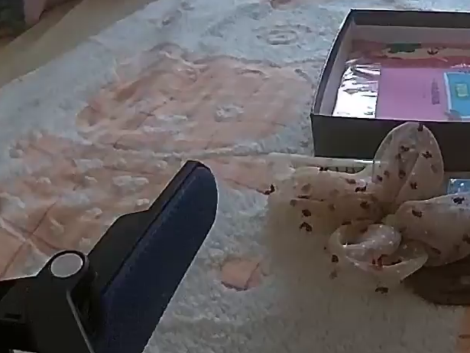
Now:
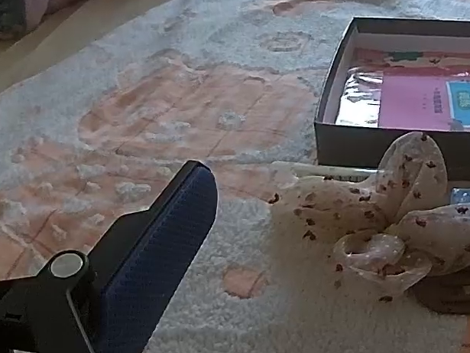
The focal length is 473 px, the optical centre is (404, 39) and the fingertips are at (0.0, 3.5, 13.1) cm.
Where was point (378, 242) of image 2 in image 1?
[374, 233]
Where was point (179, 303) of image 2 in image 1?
[176, 296]
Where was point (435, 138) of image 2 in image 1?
[431, 129]
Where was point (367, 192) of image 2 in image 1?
[363, 182]
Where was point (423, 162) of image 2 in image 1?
[420, 152]
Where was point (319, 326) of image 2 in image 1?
[316, 316]
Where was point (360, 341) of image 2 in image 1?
[357, 331]
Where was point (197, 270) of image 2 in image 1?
[194, 263]
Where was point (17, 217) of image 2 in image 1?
[16, 212]
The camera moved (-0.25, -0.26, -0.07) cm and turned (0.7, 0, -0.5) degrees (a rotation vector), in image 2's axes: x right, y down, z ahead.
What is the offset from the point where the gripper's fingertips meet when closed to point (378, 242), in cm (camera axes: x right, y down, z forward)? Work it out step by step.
Same point in image 1: (374, 233)
Lens distortion: too large to triangulate
Depth by eye ~ 20.7 cm
Right of the camera ~ -1.2 cm
Down from the camera ~ 9.6 cm
From the fingertips = (right, down, depth) - fingertips = (-1.2, 9.6, 20.7) - (0.0, 3.5, 13.1) = (-1.2, 6.1, 7.6) cm
Between the fingers? no
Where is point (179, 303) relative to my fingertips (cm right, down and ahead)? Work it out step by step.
Same point in image 1: (176, 296)
Lens distortion: too large to triangulate
Depth by eye ~ 18.4 cm
Right of the camera ~ -10.9 cm
Down from the camera ~ 12.8 cm
From the fingertips = (right, down, depth) - fingertips = (-10.9, 12.8, 18.4) - (0.0, 3.5, 13.1) = (-10.9, 9.3, 5.3) cm
Between the fingers? no
